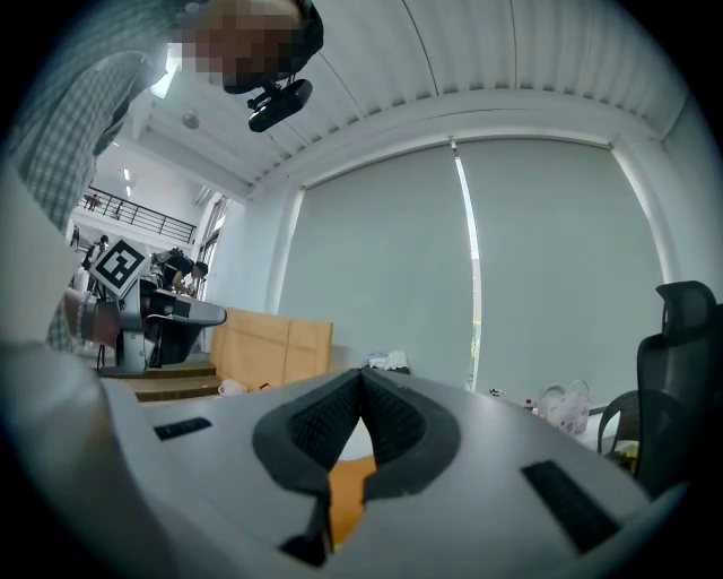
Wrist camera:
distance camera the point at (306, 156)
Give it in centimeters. roughly 160.1 cm
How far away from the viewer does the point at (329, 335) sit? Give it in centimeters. roughly 110.1 cm
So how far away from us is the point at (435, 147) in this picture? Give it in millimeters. roughly 1217 mm
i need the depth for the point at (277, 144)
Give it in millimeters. roughly 1550 mm
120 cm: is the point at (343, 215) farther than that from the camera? yes
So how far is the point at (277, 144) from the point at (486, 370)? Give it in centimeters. roughly 291.5 cm
